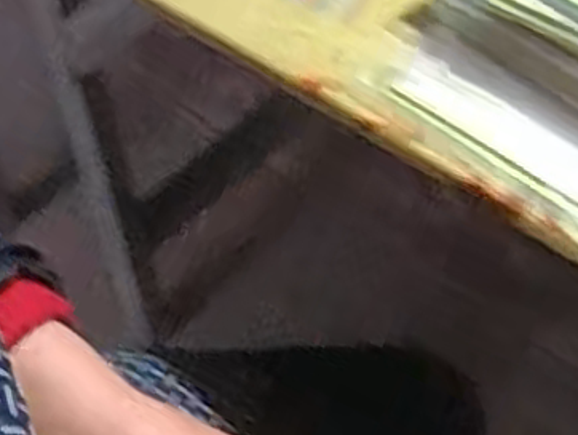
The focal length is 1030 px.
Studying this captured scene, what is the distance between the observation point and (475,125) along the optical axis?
0.44 meters

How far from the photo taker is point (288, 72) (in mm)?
466

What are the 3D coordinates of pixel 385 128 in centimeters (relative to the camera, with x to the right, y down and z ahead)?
(4.2, -3.8, 44.1)

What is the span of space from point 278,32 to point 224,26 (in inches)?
1.12

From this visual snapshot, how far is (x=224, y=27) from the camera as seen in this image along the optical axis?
1.601 ft

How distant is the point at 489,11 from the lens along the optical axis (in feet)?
1.45

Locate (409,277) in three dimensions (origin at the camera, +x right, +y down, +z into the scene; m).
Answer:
(0.147, 0.073, 1.251)

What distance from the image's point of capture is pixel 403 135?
1.438 ft

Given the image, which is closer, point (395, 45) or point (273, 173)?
point (395, 45)

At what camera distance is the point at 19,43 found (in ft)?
3.22

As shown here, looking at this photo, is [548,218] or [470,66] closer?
[548,218]

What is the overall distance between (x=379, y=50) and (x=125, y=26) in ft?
1.63

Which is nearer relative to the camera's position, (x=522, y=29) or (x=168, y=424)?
(x=168, y=424)

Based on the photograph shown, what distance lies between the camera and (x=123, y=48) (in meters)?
0.92

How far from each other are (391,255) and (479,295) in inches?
4.70

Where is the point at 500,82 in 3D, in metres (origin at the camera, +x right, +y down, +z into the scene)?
(0.093, -0.059, 0.447)

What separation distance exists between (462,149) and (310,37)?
0.09 metres

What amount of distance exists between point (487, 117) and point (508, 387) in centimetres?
82.1

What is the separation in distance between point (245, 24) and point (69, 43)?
1.553 feet

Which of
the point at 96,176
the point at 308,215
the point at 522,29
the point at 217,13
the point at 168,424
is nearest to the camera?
the point at 168,424

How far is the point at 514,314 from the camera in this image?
3.892 ft

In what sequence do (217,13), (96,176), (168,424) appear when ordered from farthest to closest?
1. (96,176)
2. (217,13)
3. (168,424)

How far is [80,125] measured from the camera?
100.8 centimetres
